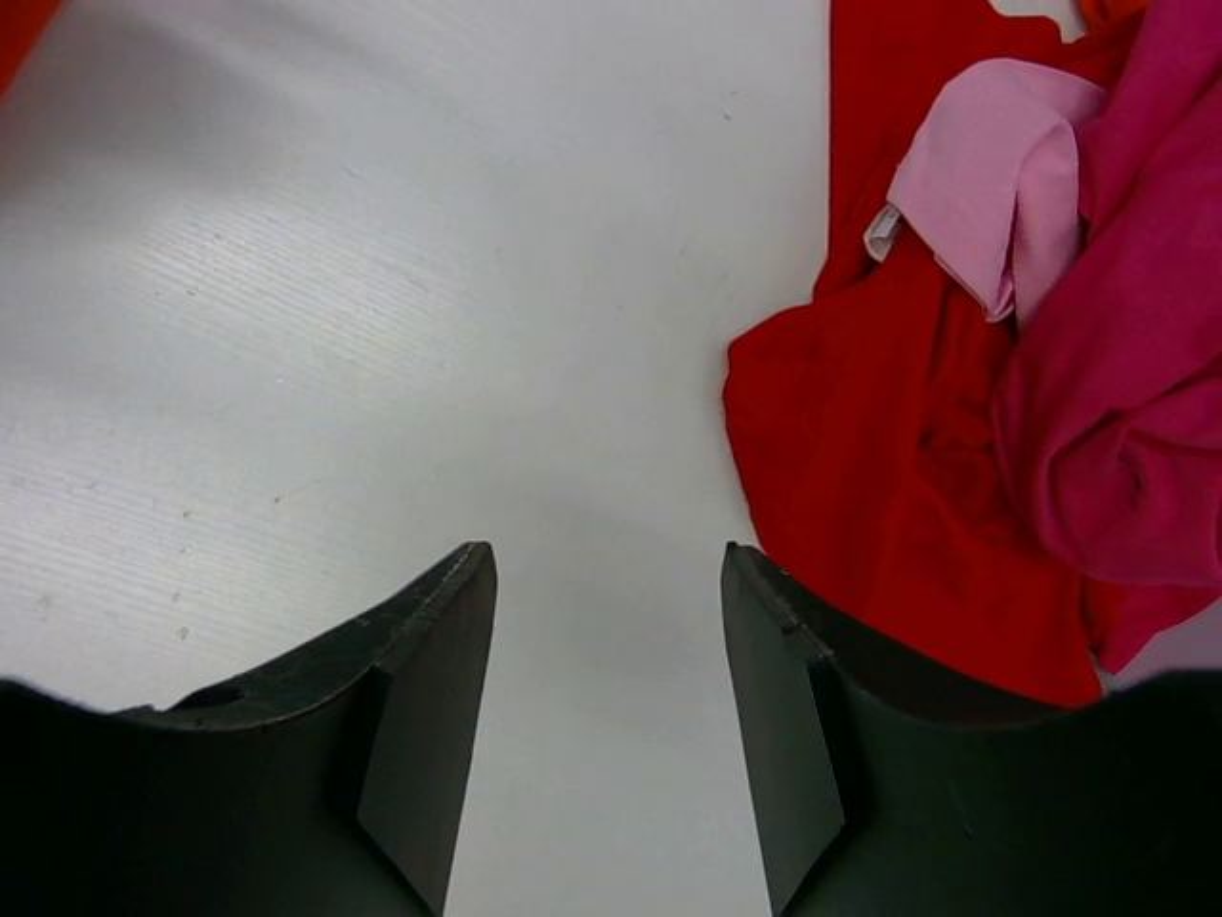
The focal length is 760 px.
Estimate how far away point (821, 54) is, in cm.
36.0
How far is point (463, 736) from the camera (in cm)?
12.0
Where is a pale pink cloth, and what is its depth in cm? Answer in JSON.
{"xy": [986, 180], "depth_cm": 29.7}
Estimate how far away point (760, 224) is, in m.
0.360
